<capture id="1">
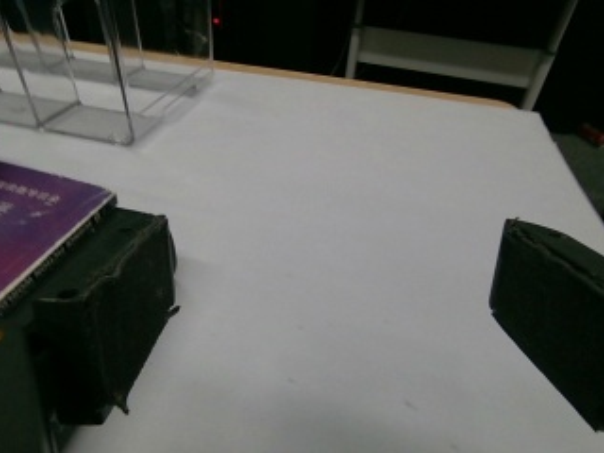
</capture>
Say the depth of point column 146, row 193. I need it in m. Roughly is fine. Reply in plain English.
Roughly 0.25 m from the viewpoint.
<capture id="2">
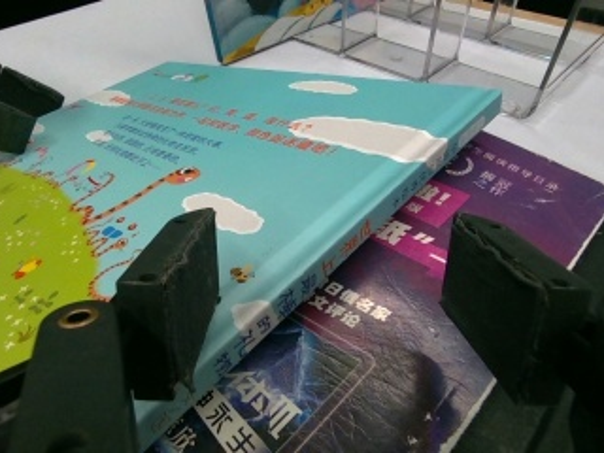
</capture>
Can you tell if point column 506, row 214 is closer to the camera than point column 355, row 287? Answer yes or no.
no
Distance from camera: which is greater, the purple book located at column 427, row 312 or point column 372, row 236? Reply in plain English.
Point column 372, row 236 is farther.
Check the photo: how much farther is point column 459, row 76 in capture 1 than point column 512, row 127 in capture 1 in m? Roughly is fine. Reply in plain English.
Point column 459, row 76 in capture 1 is 1.36 m farther back.
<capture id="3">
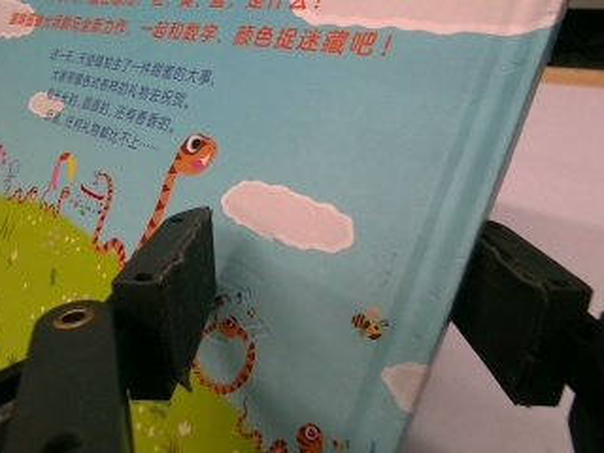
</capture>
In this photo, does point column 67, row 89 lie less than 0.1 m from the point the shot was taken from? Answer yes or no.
no
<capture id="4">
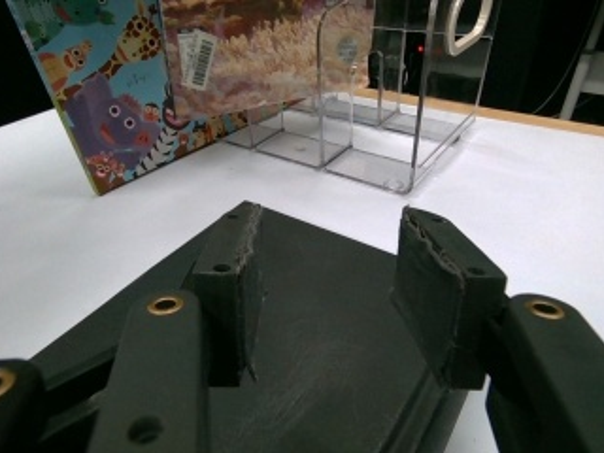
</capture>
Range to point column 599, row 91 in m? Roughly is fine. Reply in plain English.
Maybe 1.52 m.
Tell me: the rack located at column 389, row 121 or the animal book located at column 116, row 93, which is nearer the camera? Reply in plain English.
That would be the animal book.
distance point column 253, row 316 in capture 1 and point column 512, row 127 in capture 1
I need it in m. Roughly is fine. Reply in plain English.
It comes to 0.30 m.
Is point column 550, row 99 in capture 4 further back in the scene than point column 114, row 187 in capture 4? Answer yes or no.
yes
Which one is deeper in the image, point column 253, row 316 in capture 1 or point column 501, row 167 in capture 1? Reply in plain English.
Point column 501, row 167 in capture 1 is the more distant one.
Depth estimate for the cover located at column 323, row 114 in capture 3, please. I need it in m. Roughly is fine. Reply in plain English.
It's roughly 0.10 m from the lens.
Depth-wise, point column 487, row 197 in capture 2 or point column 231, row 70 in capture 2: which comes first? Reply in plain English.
Pretty sure it's point column 487, row 197 in capture 2.
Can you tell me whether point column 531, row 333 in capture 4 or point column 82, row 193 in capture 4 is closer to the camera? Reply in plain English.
I'd say point column 531, row 333 in capture 4.
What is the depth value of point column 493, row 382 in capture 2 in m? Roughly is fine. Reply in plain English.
That's 0.11 m.
